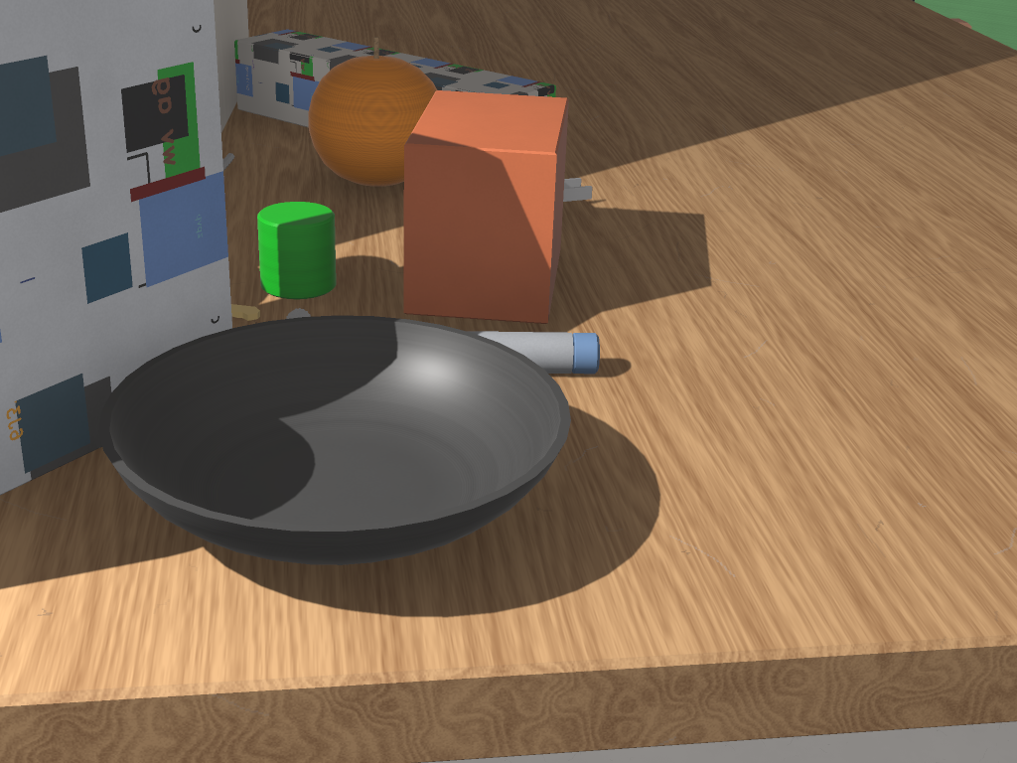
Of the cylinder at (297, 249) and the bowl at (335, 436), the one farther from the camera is the cylinder.
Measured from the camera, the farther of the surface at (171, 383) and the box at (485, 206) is the box at (485, 206).
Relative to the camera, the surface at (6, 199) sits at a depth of thirty-eight centimetres.
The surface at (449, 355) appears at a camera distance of forty-five centimetres.
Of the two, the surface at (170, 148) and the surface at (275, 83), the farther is the surface at (275, 83).
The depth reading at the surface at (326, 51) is seventy-seven centimetres.
